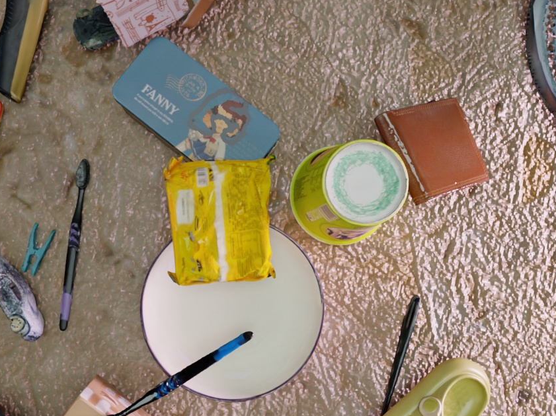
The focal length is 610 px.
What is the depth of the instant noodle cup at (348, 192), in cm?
61.1
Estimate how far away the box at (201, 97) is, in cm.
64.4
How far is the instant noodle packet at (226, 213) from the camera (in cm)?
59.5
